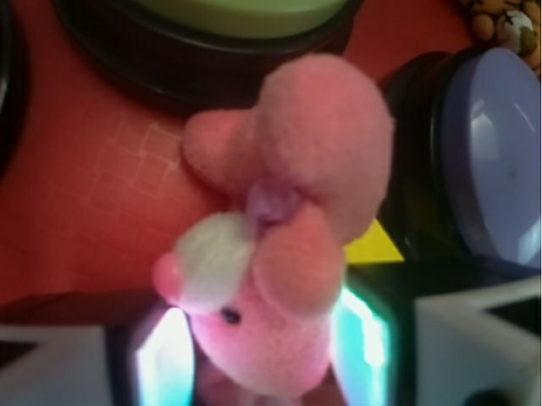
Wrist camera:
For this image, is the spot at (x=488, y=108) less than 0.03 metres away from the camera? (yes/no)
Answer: No
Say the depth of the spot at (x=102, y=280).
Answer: Roughly 0.071 metres
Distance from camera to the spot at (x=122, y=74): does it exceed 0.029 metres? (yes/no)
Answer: Yes
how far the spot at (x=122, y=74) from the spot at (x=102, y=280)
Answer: Roughly 0.052 metres
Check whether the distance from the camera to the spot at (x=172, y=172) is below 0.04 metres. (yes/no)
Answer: No
